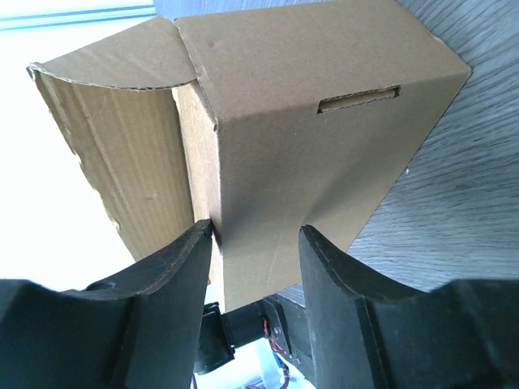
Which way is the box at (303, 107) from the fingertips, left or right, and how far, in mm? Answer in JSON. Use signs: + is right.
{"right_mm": 14}
